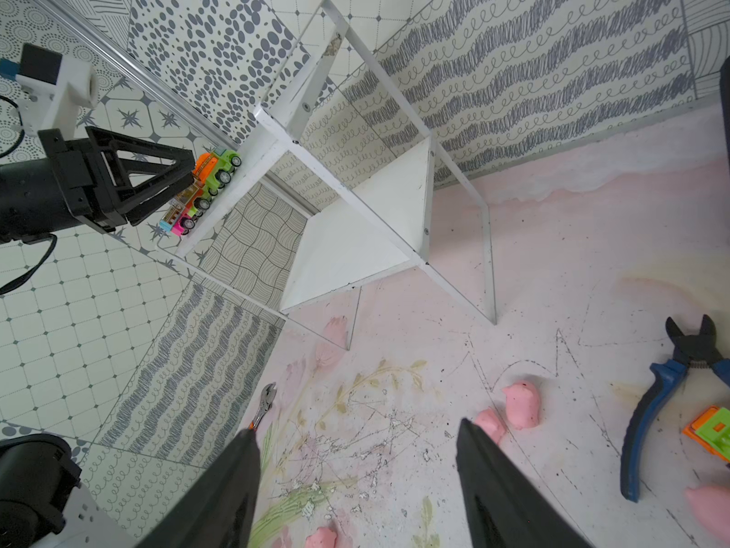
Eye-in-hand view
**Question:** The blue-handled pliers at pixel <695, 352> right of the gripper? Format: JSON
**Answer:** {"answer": true}

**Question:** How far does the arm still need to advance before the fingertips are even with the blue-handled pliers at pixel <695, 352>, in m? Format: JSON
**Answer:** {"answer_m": 0.133}

